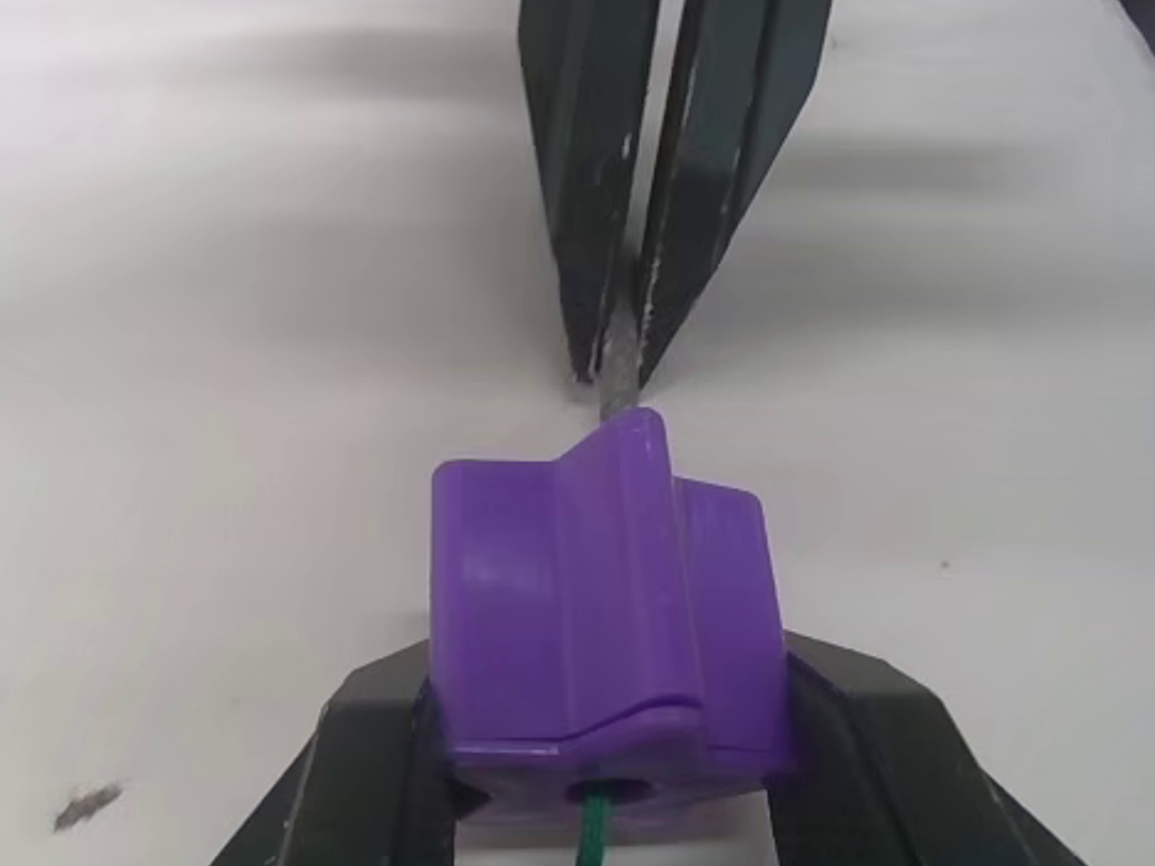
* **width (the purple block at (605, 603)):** 3 cm.
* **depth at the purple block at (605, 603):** 8 cm.
